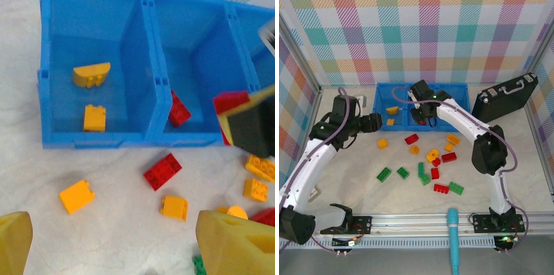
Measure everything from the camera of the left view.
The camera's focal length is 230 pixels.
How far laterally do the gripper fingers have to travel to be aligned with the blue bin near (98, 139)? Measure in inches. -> 0.7 inches left
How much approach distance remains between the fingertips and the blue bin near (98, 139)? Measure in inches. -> roughly 8.2 inches
